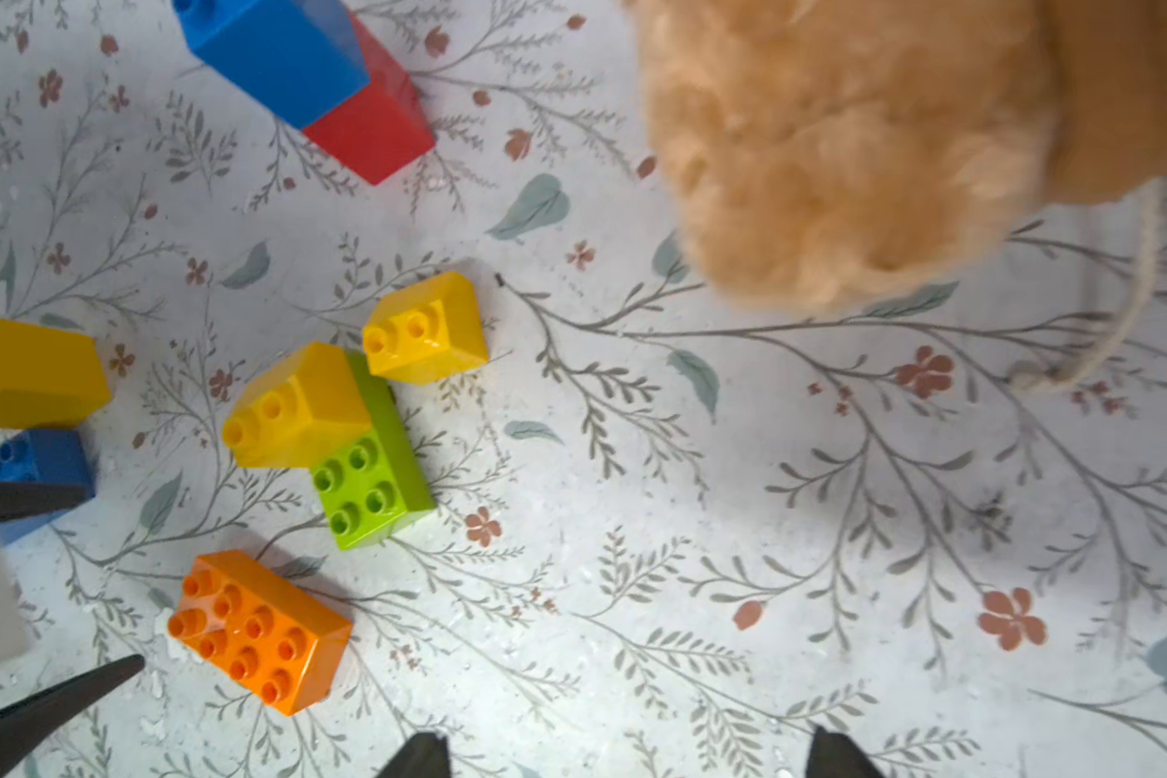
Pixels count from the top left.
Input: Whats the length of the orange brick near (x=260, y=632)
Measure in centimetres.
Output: It measures roughly 6.9 cm.
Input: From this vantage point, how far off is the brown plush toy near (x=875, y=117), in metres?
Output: It's about 0.103 m away.
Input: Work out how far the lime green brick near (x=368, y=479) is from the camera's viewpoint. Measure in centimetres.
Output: I'd say 20.2 cm.
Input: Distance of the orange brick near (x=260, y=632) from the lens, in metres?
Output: That's 0.207 m.
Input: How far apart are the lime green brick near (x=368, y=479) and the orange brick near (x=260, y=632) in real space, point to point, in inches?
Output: roughly 2.7 in
